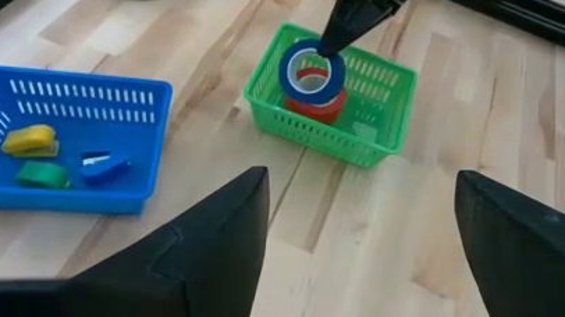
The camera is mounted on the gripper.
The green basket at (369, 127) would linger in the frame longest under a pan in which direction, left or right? right
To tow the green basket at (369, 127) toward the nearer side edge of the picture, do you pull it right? yes
